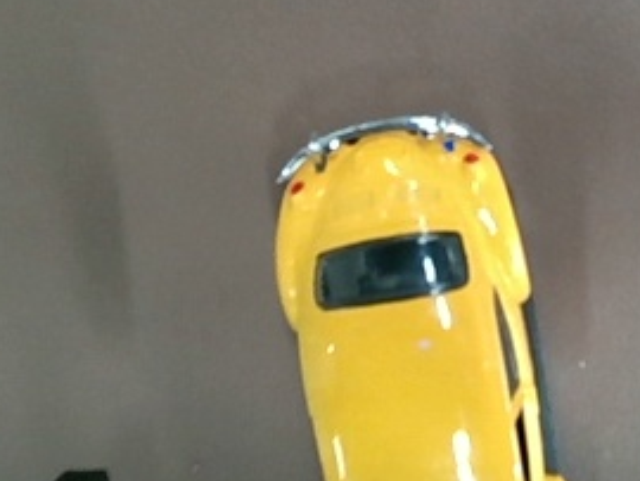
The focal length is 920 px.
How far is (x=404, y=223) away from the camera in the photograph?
6.35 inches

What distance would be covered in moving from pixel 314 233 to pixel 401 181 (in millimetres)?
18

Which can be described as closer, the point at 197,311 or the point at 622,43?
the point at 622,43

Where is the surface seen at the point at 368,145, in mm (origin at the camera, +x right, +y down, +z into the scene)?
(9, -18, 171)

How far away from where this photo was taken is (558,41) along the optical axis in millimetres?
170

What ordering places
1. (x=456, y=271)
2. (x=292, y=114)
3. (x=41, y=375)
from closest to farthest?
(x=456, y=271) < (x=292, y=114) < (x=41, y=375)

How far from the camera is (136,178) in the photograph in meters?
0.191

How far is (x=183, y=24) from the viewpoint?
18.1cm

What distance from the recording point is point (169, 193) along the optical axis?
0.191 m

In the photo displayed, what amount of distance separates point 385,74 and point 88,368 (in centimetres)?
8.8

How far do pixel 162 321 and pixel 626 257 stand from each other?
0.315 feet

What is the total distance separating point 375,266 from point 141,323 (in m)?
0.061

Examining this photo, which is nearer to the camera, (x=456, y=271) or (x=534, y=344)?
(x=456, y=271)

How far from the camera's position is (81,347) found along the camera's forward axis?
202mm

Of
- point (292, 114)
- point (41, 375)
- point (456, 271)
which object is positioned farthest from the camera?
point (41, 375)

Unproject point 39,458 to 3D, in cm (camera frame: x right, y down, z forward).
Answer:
(-5.9, 4.6, 20.9)

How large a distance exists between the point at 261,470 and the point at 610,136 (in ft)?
0.332

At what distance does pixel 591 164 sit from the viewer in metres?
0.175

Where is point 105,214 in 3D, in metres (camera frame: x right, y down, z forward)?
(-0.043, -0.006, 0.194)

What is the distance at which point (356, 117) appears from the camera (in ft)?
0.593

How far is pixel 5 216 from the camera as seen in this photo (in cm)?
19.7

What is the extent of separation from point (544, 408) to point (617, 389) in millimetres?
16
